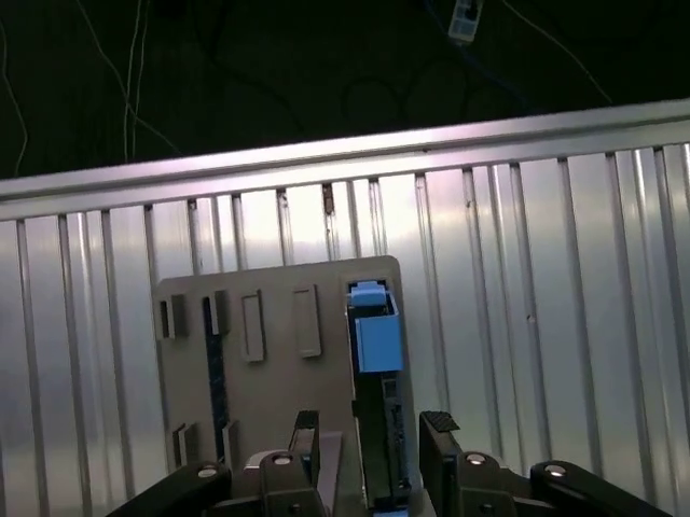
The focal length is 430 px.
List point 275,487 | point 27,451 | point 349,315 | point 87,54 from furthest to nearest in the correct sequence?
1. point 87,54
2. point 27,451
3. point 349,315
4. point 275,487

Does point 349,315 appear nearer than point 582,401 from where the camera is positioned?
Yes

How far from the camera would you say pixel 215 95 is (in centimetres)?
122.0

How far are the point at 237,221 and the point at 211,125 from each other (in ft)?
3.154

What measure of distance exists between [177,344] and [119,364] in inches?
2.41

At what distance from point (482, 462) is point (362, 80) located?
1.216 m

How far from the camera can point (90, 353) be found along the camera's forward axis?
37.4 centimetres

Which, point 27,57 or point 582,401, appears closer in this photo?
point 582,401

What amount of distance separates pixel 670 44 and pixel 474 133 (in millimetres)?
1214

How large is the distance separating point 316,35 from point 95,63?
0.665 metres

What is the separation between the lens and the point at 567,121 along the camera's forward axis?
0.354 meters

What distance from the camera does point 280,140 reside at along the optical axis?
1.202 m

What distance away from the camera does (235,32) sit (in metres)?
1.219

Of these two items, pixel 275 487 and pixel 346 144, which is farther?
pixel 346 144

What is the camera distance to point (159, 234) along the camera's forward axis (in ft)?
1.227

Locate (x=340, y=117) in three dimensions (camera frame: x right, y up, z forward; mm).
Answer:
(-8, 410, 1191)

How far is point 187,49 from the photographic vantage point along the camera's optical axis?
1.230 m

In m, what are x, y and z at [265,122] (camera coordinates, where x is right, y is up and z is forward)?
(-0.219, 0.404, 1.206)

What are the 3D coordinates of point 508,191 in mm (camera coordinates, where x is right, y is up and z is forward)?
(139, 62, 359)

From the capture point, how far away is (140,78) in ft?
4.074

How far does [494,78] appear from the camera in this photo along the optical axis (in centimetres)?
116.9

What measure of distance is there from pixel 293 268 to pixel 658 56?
1.330 meters

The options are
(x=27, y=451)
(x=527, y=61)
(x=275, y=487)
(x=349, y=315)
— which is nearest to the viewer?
(x=275, y=487)
